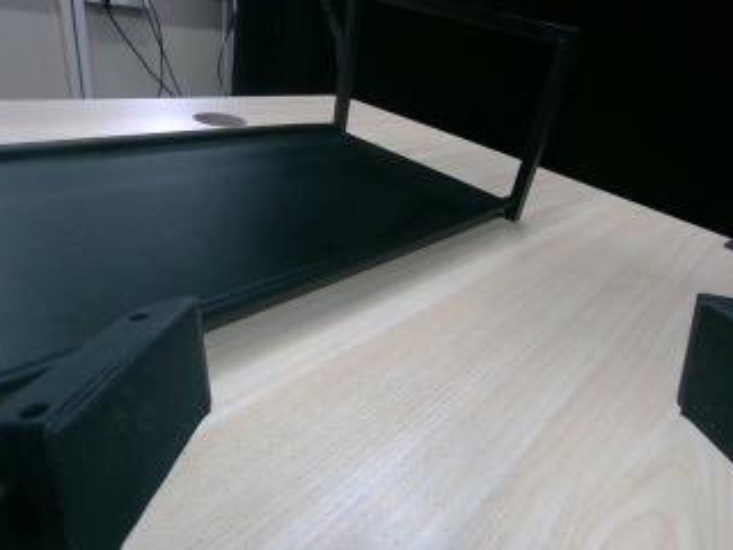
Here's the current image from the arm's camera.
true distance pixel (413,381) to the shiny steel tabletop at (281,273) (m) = Shiny steel tabletop not found.
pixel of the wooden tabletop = (468,388)
